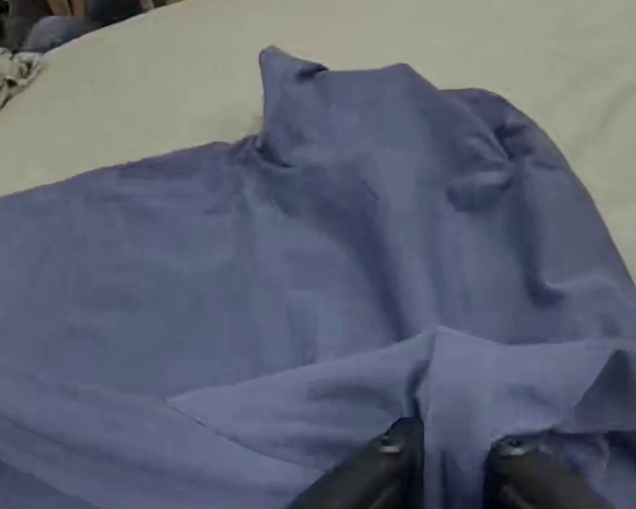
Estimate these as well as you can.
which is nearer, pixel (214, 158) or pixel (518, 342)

Pixel (518, 342).

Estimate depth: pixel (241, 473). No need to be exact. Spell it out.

Fourteen centimetres.

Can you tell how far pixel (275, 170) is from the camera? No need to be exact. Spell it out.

Twenty-four centimetres.

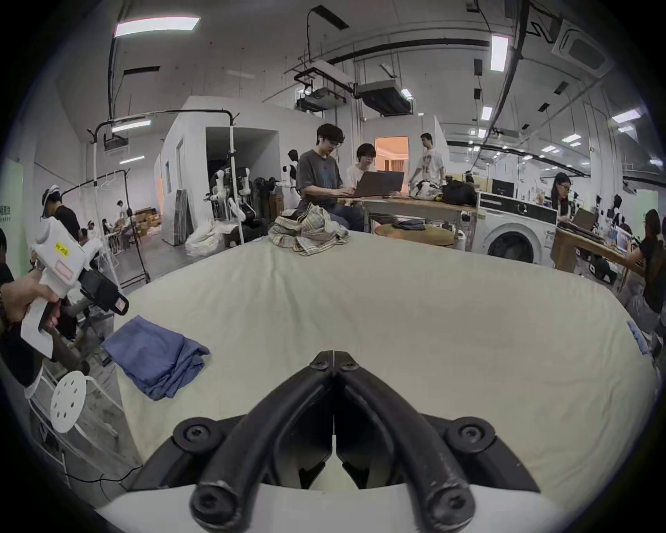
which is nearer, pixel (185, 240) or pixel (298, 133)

Pixel (185, 240).

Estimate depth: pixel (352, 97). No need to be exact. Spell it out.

Four hundred forty-six centimetres.

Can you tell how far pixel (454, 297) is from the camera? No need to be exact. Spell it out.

Forty-four centimetres.

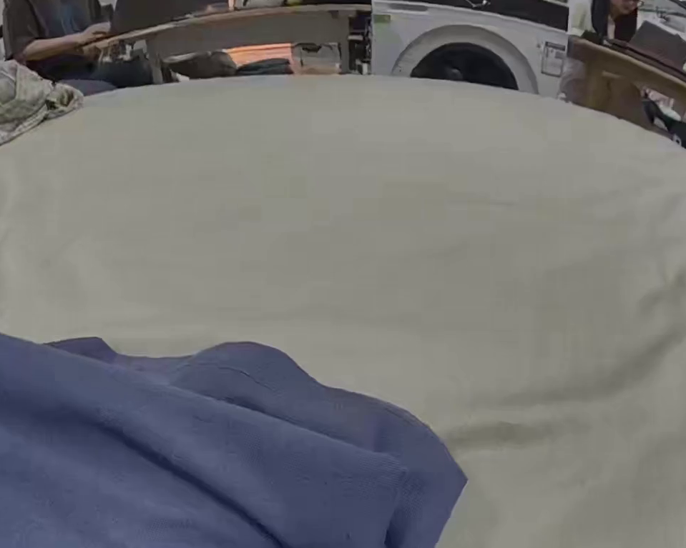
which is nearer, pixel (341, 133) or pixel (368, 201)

Pixel (368, 201).

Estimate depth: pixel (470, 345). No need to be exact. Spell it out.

Eighteen centimetres.

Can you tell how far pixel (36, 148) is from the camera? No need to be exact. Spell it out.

Fifty-one centimetres.

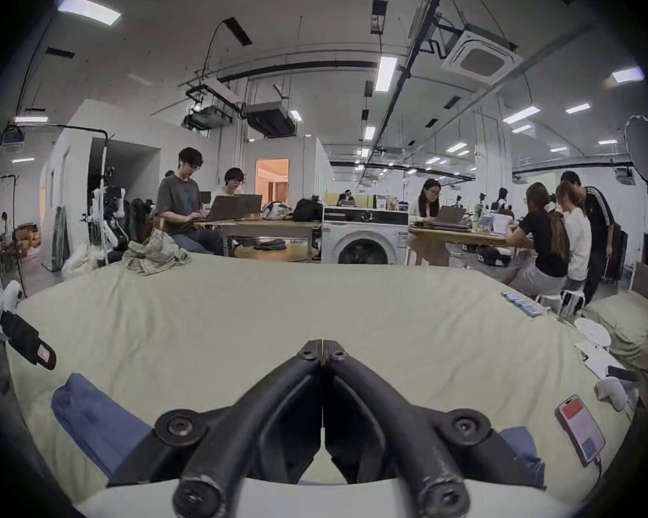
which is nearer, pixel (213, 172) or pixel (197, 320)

Pixel (197, 320).

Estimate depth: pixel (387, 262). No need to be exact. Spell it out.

One hundred thirty-eight centimetres.

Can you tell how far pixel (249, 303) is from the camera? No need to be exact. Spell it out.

Fifty-four centimetres.

